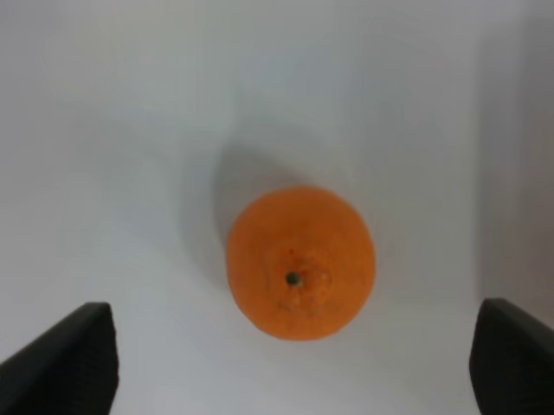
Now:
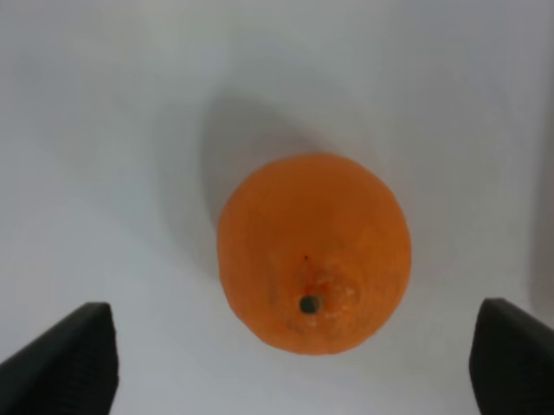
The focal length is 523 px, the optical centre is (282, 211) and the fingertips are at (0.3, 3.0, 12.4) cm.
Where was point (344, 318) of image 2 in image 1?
[321, 298]
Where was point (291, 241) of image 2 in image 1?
[281, 242]
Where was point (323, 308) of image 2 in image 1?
[304, 287]
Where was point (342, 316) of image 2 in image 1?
[319, 295]
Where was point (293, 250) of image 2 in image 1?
[282, 247]
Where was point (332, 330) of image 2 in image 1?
[312, 307]
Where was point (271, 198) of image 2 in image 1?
[266, 214]
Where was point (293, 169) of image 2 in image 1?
[282, 195]
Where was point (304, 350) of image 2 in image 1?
[291, 334]
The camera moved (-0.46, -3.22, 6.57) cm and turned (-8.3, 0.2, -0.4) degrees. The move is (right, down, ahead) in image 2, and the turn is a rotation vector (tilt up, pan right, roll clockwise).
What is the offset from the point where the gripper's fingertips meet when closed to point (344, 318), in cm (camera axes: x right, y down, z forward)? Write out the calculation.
Match in image 1: (321, 298)
Lens distortion: small
Corrected for the turn = (321, 298) rotated by (8.3, -0.2, 0.4) degrees = (318, 222)
Shift in y = 222 − 318 = -96 px
Pixels from centre = 222 − 211 = 11 px
Depth = (focal length × move down − pixels from centre × move ahead) ÷ shift = (523 × (-3.22) − 11 × 6.57) ÷ (-96) = (-1684.06 − 72.27) ÷ (-96) = -1756.33 ÷ (-96) = 18.3 cm
Right of the camera = (x − centre x) × depth ÷ focal length = (344 − 282) × 18.3 ÷ 523 = 2.2 cm
Down from the camera = (y − centre y) × depth ÷ focal length = (318 − 211) × 18.3 ÷ 523 = 3.7 cm
From the fingertips = (right, down, depth) − fingertips = (2.2, 3.7, 18.3) − (0.3, 3.0, 12.4) = (1.9, 0.7, 5.9) cm
Between the fingers? no
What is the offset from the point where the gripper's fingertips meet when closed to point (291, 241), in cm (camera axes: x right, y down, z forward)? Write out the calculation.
Match in image 1: (281, 242)
Lens distortion: small
Corrected for the turn = (281, 242) rotated by (8.3, -0.2, 0.4) degrees = (279, 166)
Shift in y = 166 − 241 = -75 px
Pixels from centre = 166 − 211 = -45 px
Depth = (focal length × move down − pixels from centre × move ahead) ÷ shift = (523 × (-3.22) − (-45) × 6.57) ÷ (-75) = (-1684.06 − (-295.65)) ÷ (-75) = -1388.41 ÷ (-75) = 18.5 cm
Right of the camera = (x − centre x) × depth ÷ focal length = (291 − 282) × 18.5 ÷ 523 = 0.3 cm
Down from the camera = (y − centre y) × depth ÷ focal length = (241 − 211) × 18.5 ÷ 523 = 1.1 cm
From the fingertips = (right, down, depth) − fingertips = (0.3, 1.1, 18.5) − (0.3, 3.0, 12.4) = (0.0, -1.9, 6.1) cm
Between the fingers? no
